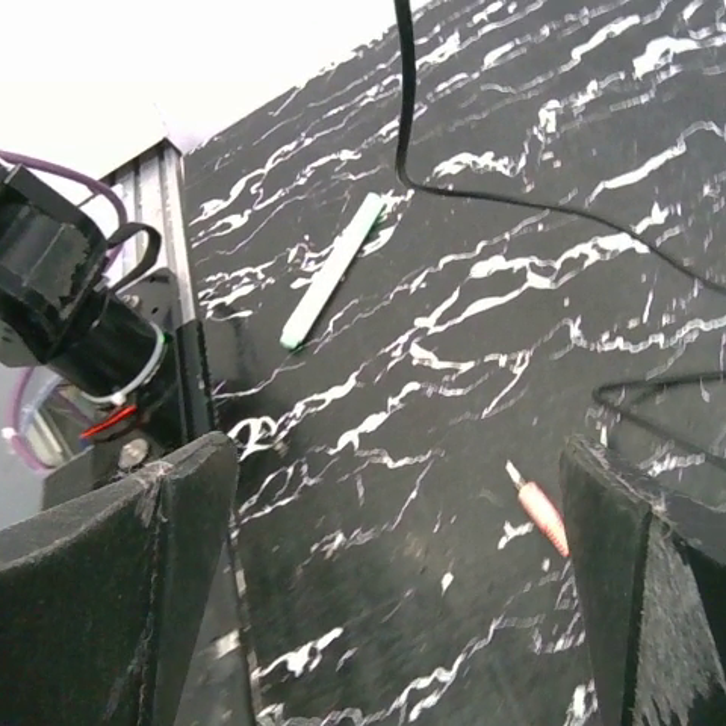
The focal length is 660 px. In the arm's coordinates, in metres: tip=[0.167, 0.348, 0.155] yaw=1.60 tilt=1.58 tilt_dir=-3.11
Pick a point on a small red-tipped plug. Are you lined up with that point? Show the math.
Small red-tipped plug: pixel (536, 507)
Spot straight below the gripper: (546, 637)
Gap right in the image ≈ 0.003 m
Gap up in the image ≈ 0.051 m
Image right, in the arm's axes = (cos(yaw), sin(yaw)) = (cos(1.60), sin(1.60)) = (-0.029, 1.000)
Image up, in the arm's axes = (-sin(yaw), cos(yaw)) = (-1.000, -0.029)
Move = gap right · image right + gap up · image up = 0.003 · (-0.029, 1.000) + 0.051 · (-1.000, -0.029) = (-0.051, 0.002) m
Target = tip + move = (0.167, 0.348) + (-0.051, 0.002) = (0.116, 0.350) m
Length of the move = √((-0.051)² + 0.002²) = 0.051 m
Lined up (within 0.02 m)? 0.051 ≥ 0.02, so no
